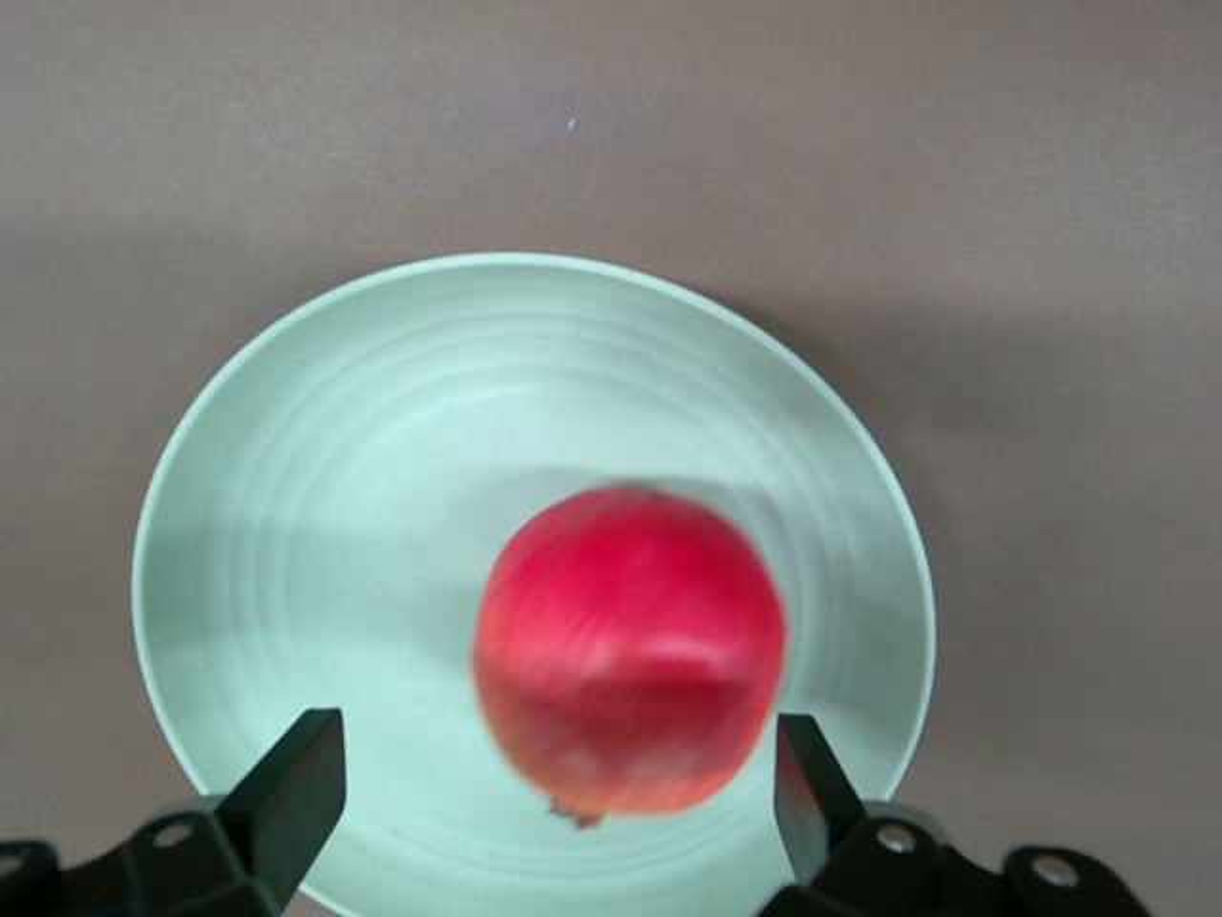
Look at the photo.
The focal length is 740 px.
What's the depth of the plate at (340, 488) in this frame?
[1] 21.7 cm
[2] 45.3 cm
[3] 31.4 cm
[1]
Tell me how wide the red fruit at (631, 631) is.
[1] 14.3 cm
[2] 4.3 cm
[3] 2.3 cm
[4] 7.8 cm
[4]
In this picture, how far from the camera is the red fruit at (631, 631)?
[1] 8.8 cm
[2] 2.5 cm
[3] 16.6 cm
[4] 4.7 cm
[3]
